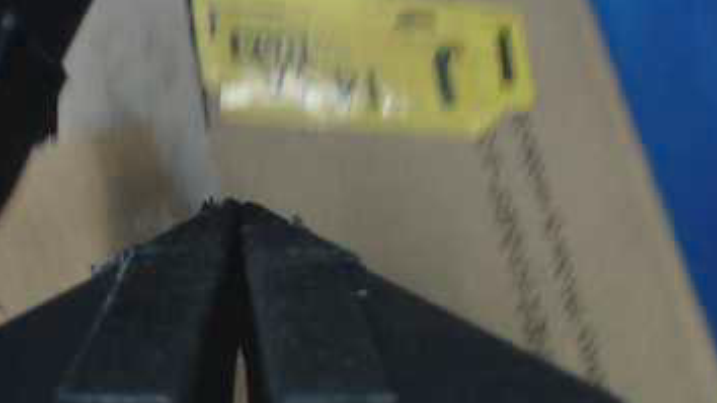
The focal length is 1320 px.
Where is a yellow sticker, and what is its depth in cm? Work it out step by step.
Location: (367, 53)
Edge pixels: (197, 44), (529, 67)
Apparent size = √((529 - 197)² + (67 - 44)²) = 333 px
True size ≈ 6.0 cm
Distance from the camera = focal length × true size / apparent size = 1320 × 6.0 / 333 = 23.8 cm
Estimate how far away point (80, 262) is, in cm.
19.7
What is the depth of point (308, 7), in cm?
23.5
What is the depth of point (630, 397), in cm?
19.5
